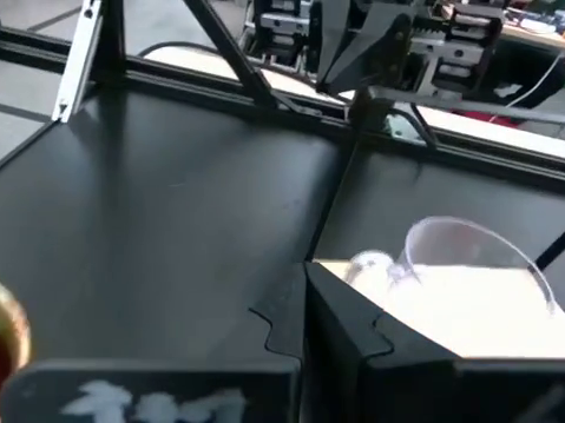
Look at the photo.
camera proximity the spot at pixel (526,295) vs the spot at pixel (419,368) - The spot at pixel (419,368)
viewer distance to the spot at pixel (336,196) - 0.422 metres
farthest of the spot at pixel (112,94) and the spot at pixel (319,276) - The spot at pixel (112,94)
the spot at pixel (64,38) z distance from camera - 0.519 metres
